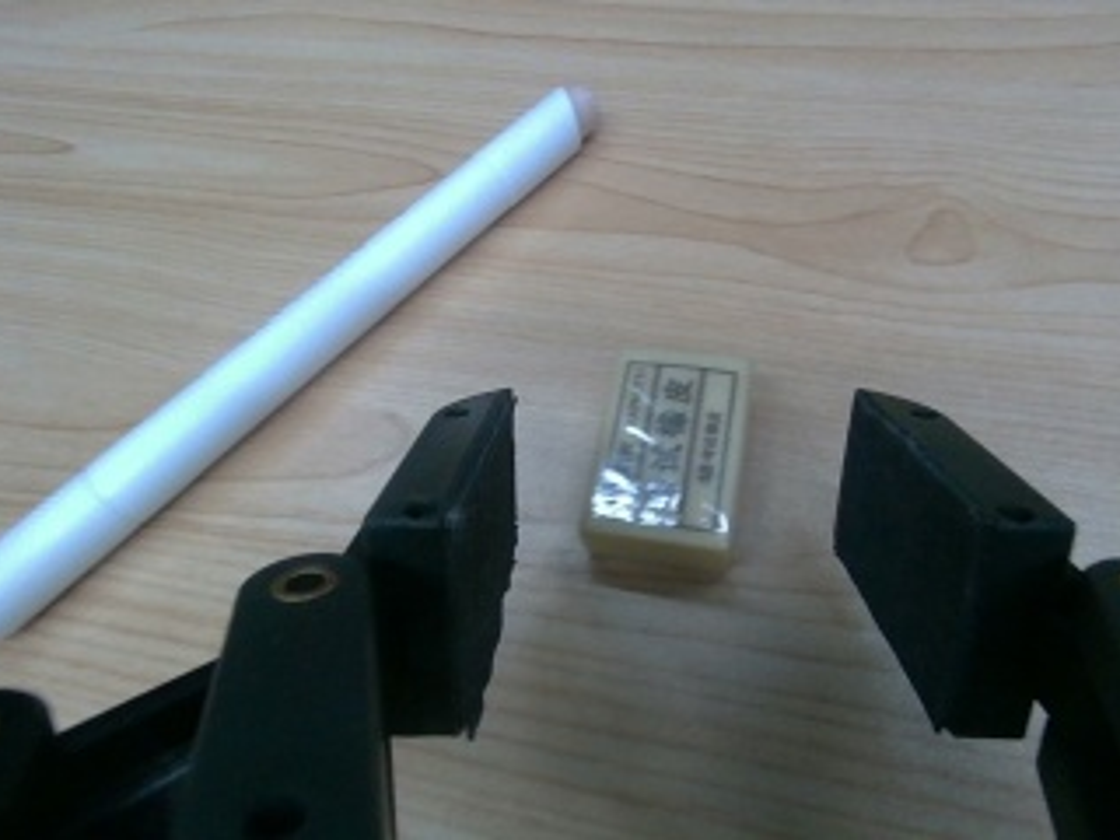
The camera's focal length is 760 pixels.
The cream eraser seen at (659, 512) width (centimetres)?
2.1 cm
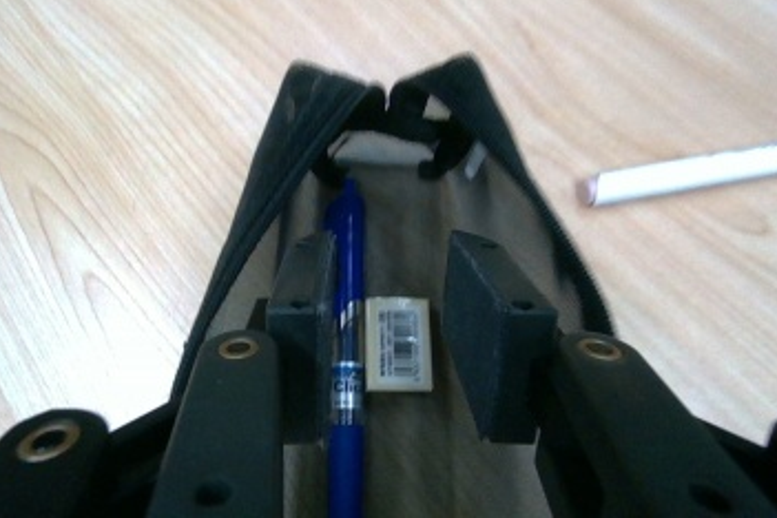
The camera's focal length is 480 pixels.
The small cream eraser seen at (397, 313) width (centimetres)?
2.2 cm
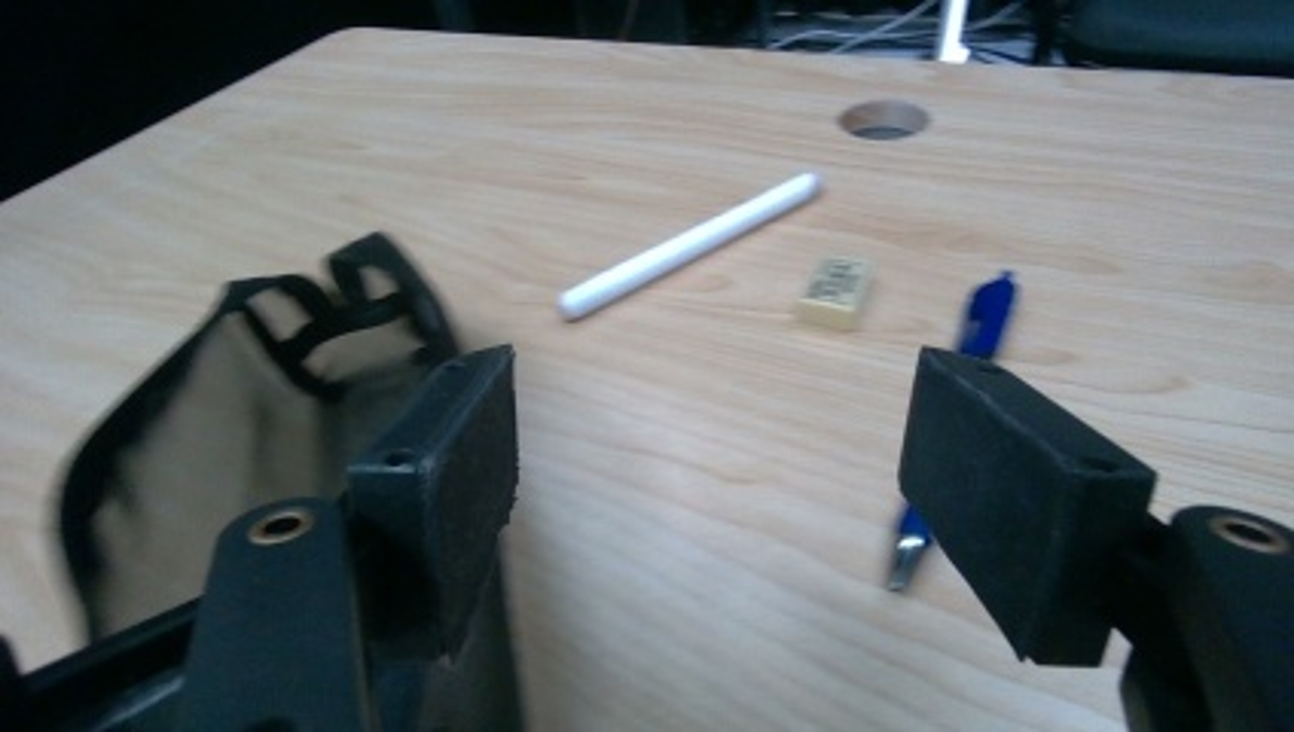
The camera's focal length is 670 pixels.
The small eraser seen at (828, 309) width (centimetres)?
2.1 cm
